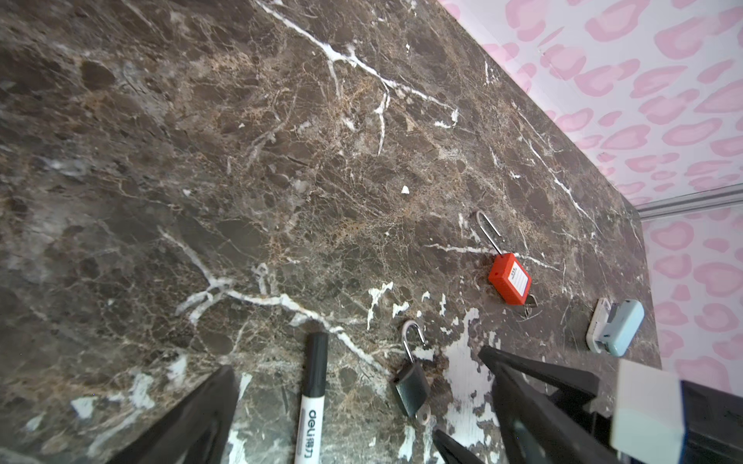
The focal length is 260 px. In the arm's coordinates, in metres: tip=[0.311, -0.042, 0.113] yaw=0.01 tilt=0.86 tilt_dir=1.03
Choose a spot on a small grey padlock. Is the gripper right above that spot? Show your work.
Small grey padlock: pixel (411, 384)
Spot straight below the gripper: (279, 342)
Offset right in the image ≈ 0.111 m
Offset up in the image ≈ -0.039 m
Image right, in the arm's axes = (cos(yaw), sin(yaw)) = (cos(0.01), sin(0.01)) = (1.000, 0.010)
Image up, in the arm's axes = (-sin(yaw), cos(yaw)) = (-0.010, 1.000)
Move = offset right × image right + offset up × image up = 0.111 × (1.000, 0.010) + (-0.039) × (-0.010, 1.000) = (0.111, -0.038) m
Target = tip + move = (0.311, -0.042) + (0.111, -0.038) = (0.422, -0.080) m
Distance to move = √(0.111² + (-0.038)²) = 0.117 m
Lined up (within 0.02 m)? 0.117 ≥ 0.02, so no
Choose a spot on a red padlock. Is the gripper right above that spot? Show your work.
Red padlock: pixel (509, 277)
Spot straight below the gripper: (279, 342)
Offset right in the image ≈ 0.253 m
Offset up in the image ≈ 0.047 m
Image right, in the arm's axes = (cos(yaw), sin(yaw)) = (cos(0.01), sin(0.01)) = (1.000, 0.010)
Image up, in the arm's axes = (-sin(yaw), cos(yaw)) = (-0.010, 1.000)
Move = offset right × image right + offset up × image up = 0.253 × (1.000, 0.010) + 0.047 × (-0.010, 1.000) = (0.253, 0.050) m
Target = tip + move = (0.311, -0.042) + (0.253, 0.050) = (0.564, 0.008) m
Distance to move = √(0.253² + 0.050²) = 0.258 m
Lined up (within 0.02 m)? 0.258 ≥ 0.02, so no
